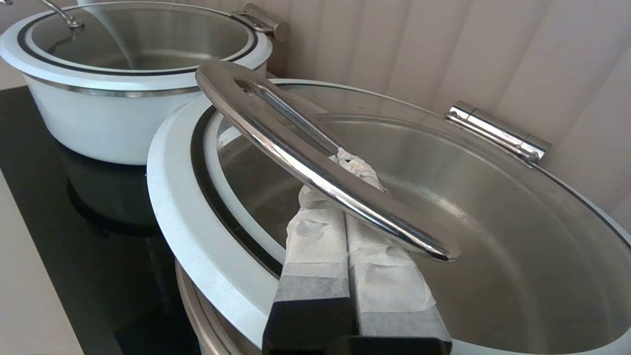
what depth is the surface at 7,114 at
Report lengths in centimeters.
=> Approximately 50.8 centimeters
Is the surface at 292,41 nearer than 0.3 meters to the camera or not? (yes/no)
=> No
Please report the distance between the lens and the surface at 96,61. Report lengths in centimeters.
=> Approximately 52.0 centimeters
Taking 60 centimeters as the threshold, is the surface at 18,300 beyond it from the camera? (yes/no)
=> No
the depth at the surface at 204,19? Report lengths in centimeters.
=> Approximately 56.2 centimeters
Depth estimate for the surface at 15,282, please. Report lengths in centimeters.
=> Approximately 30.1 centimeters
